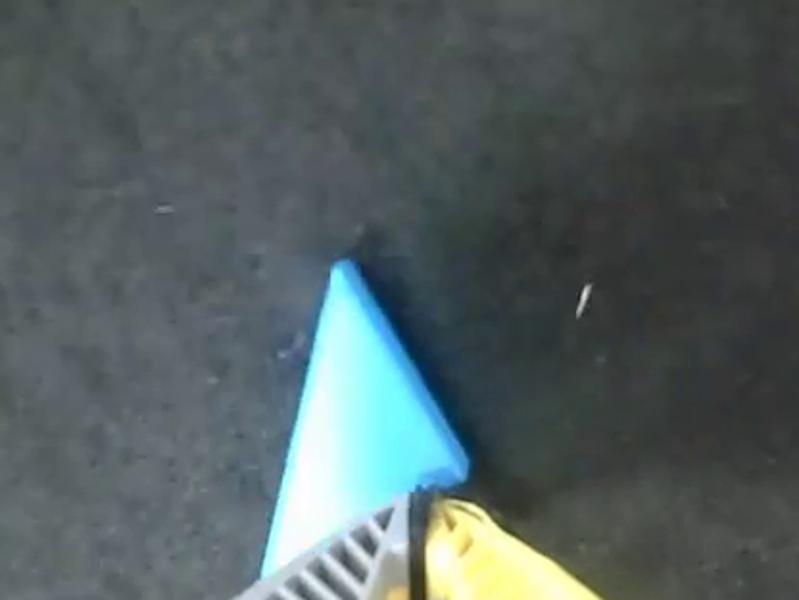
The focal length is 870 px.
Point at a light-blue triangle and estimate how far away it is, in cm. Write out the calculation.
Pixel: (360, 412)
Edges: (296, 416), (465, 455)
Size in the image = sqrt((465 - 296)**2 + (455 - 416)**2) = 173 px
Actual size ~ 2.4 cm
Depth = focal length * actual size / size in the image = 870 * 2.4 / 173 = 12.1 cm
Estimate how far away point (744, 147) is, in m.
0.110
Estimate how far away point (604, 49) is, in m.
0.108
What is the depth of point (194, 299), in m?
0.122
